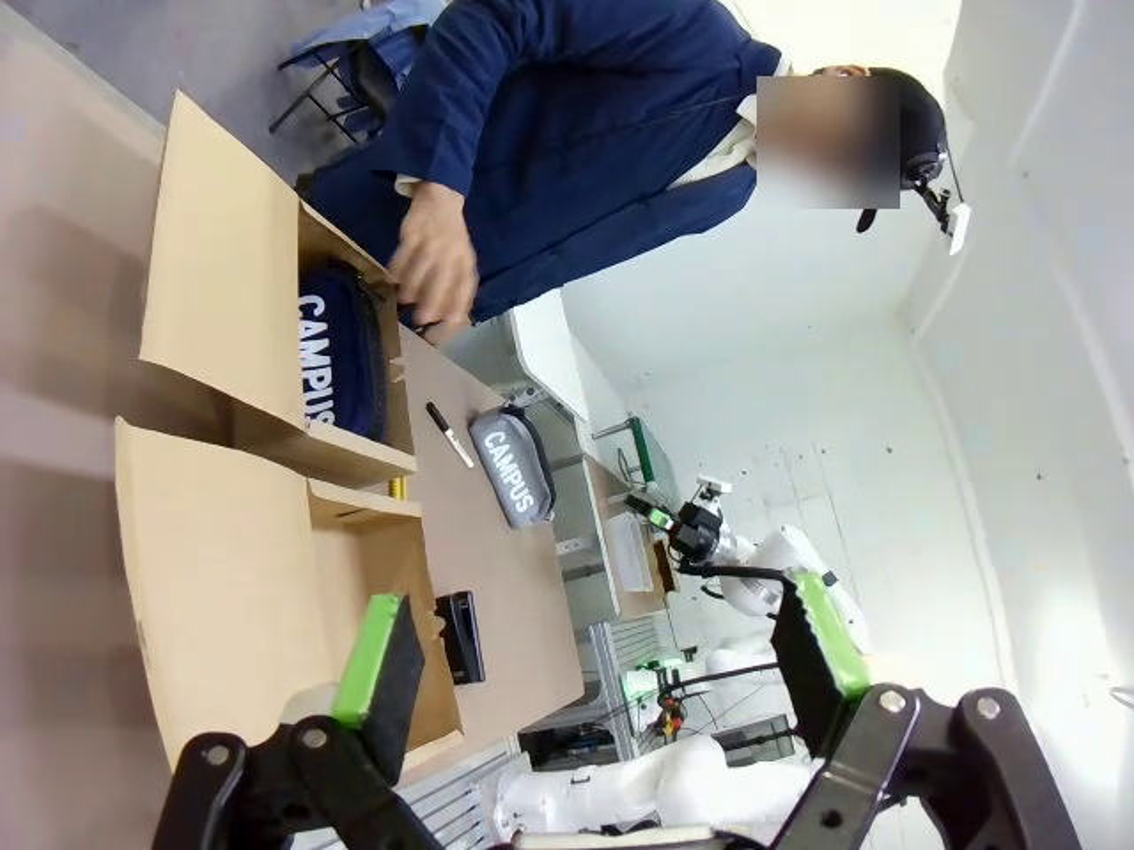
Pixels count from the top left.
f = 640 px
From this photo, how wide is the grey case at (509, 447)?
10.3 centimetres.
